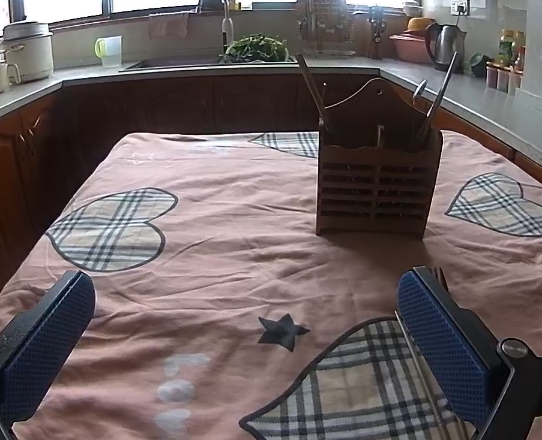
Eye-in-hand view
(1) Judging from the image, how far is the spot at (130,359) from the spot at (264,207)?
[A] 0.115 metres [B] 0.184 metres [C] 0.072 metres [D] 0.294 metres
Solution: D
(2) From the camera, how far is the spot at (130,359)?
[A] 0.285 metres [B] 0.138 metres [C] 0.587 metres
Solution: A
(3) Calculate the distance from the spot at (385,15) to the spot at (106,128).
[A] 3.586 metres [B] 5.389 metres [C] 2.387 metres [D] 1.589 metres
Solution: D
(4) In this picture, how far from the camera is the spot at (109,110)?
[A] 1.474 metres [B] 0.726 metres
Solution: A
(5) Say the depth of the spot at (385,15).
[A] 0.395 metres [B] 1.761 metres [C] 0.834 metres
Solution: B
